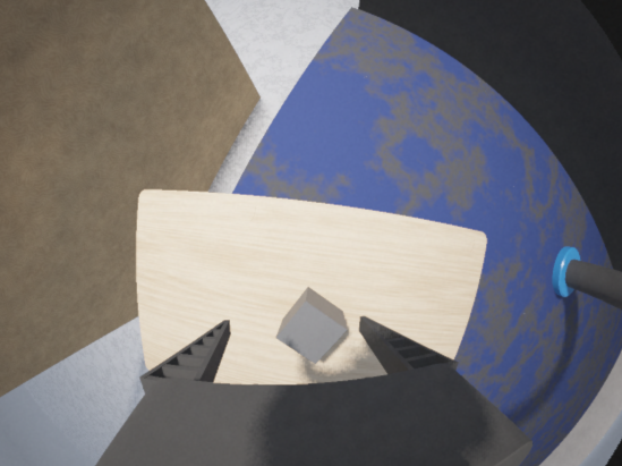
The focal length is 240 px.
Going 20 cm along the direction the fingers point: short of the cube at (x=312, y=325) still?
no
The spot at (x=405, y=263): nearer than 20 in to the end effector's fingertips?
yes
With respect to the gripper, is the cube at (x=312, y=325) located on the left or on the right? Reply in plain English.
To reach the cube at (x=312, y=325), the hand has to go right.
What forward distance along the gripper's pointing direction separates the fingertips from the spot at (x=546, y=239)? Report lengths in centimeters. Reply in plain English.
Along the gripper's pointing direction, the spot at (x=546, y=239) lies ahead of the fingertips by 8.9 cm.
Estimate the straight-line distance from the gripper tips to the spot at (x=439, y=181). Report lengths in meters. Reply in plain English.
The distance from the fingertips to the spot at (x=439, y=181) is 0.258 m.
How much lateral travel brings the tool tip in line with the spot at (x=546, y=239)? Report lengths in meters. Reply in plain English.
To be in line with the spot at (x=546, y=239), the fingertips should slide 0.429 m to the right.
